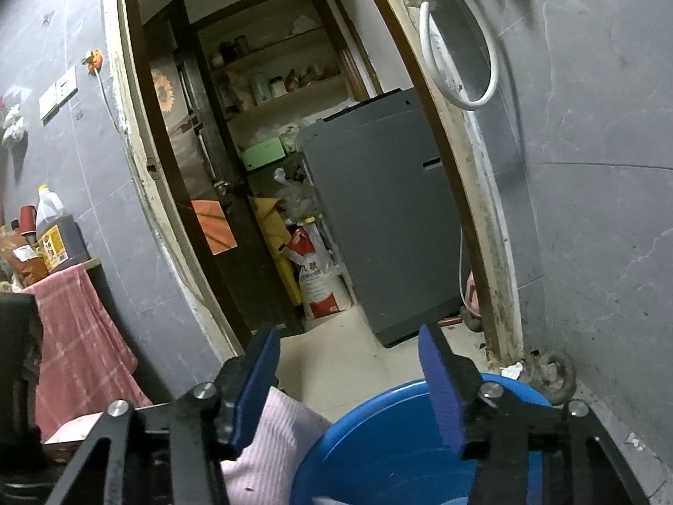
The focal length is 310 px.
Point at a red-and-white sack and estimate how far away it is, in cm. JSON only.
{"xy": [324, 293], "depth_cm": 161.8}
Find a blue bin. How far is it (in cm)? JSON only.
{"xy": [383, 461], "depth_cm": 34.0}
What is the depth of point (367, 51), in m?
1.466
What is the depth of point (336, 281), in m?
1.643
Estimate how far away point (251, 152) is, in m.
1.666
